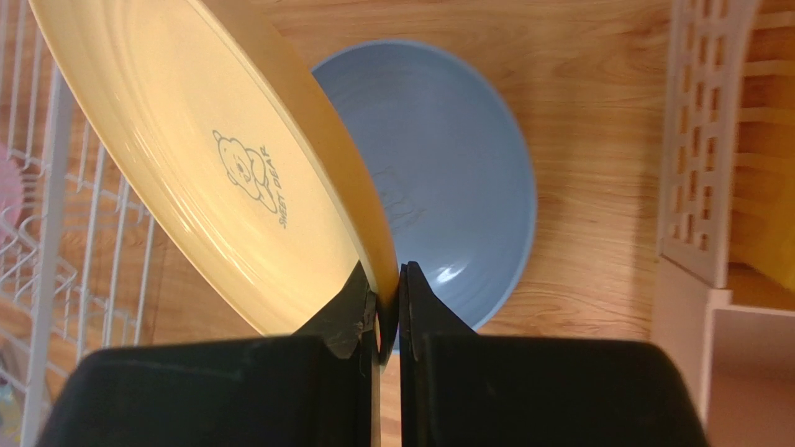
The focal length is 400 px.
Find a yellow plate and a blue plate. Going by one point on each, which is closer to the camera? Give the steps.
Yellow plate: at (205, 158), depth: about 18.3 cm
Blue plate: at (448, 187), depth: about 27.1 cm
Comparison: 18.3 < 27.1
Closer to the camera: yellow plate
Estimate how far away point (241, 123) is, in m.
0.148
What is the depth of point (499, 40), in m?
0.257
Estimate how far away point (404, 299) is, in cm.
10.4
